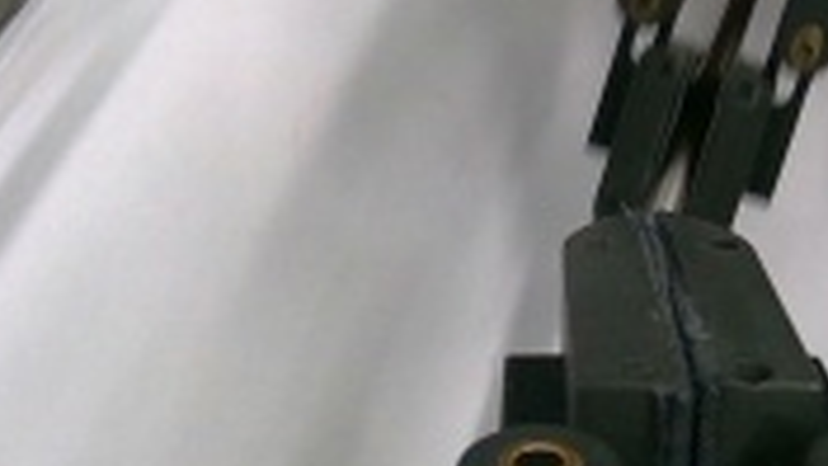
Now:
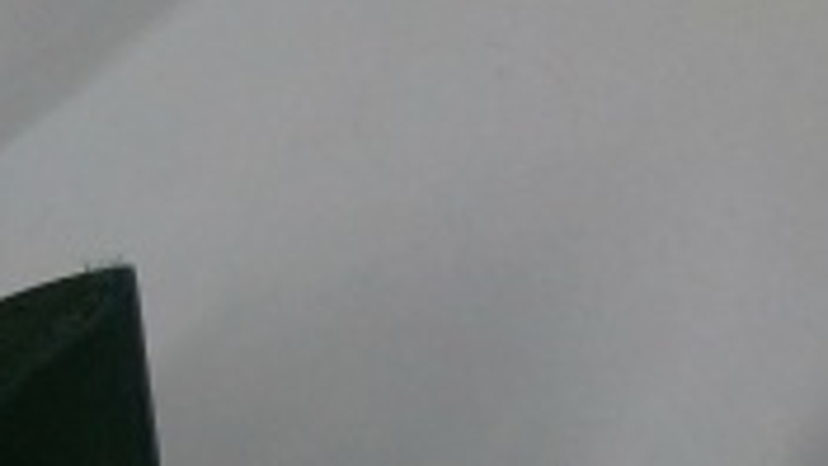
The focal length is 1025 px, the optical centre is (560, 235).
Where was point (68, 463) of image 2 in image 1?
on the gripper
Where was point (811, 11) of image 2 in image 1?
[487, 391]
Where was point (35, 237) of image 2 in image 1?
out of view
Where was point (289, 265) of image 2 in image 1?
out of view
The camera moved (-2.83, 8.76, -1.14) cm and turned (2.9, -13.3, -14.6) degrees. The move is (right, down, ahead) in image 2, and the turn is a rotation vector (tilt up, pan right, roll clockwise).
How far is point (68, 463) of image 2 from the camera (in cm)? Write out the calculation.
Same point in image 1: it moves with the camera, so can't triangulate
Estimated depth ~ 7.2 cm
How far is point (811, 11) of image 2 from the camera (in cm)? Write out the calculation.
Same point in image 1: (487, 391)
Lens distortion: small
Without the rotation = (487, 391) rotated by (-2.9, 13.3, 14.6) degrees = (680, 452)
Shift in y = 452 - 11 = 441 px
Pixels from centre = 452 - 235 = 217 px
Depth = (focal length * move down - pixels from centre * move ahead) / shift = (1025 * 8.76 - 217 * (-1.14)) / 441 = (8979 - (-247.38)) / 441 = 9226.38 / 441 = 20.9 cm
